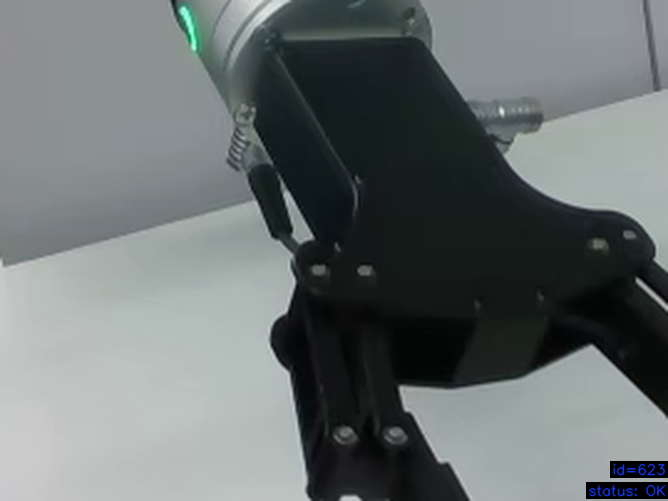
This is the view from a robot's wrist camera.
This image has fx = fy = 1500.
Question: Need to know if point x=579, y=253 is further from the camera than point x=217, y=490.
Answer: No

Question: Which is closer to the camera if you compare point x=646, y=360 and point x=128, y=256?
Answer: point x=646, y=360

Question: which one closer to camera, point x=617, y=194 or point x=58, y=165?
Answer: point x=617, y=194

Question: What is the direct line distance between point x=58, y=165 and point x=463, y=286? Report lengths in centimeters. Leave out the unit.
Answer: 53

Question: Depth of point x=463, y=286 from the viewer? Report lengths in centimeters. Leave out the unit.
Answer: 35

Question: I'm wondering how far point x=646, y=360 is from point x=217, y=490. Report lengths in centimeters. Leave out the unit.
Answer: 23

